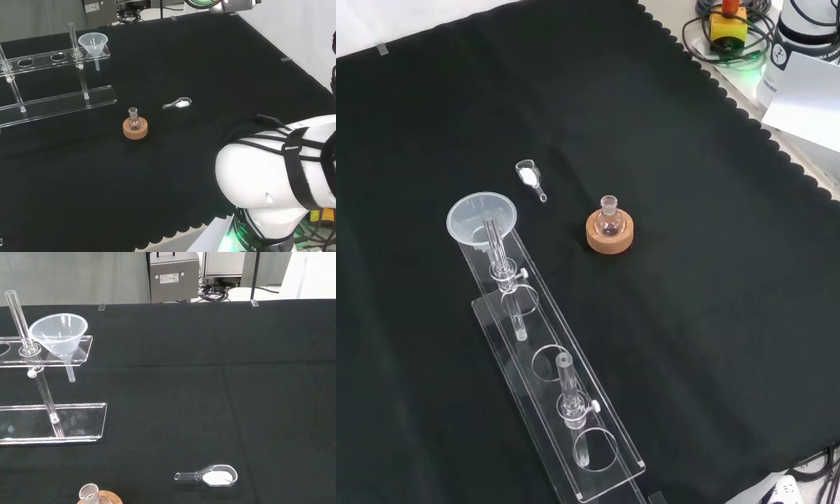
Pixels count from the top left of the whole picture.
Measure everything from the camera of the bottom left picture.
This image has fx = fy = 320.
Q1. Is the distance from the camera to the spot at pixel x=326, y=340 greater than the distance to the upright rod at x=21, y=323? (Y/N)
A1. Y

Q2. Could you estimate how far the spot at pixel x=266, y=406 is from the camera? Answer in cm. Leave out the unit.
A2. 69.9

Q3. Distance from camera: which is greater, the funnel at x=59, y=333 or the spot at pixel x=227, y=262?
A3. spot at pixel x=227, y=262

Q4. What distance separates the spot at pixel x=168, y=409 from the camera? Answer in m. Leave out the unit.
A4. 0.690

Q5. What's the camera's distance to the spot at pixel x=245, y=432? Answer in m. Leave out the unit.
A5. 0.641

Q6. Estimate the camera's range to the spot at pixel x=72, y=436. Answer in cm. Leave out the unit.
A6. 63.1

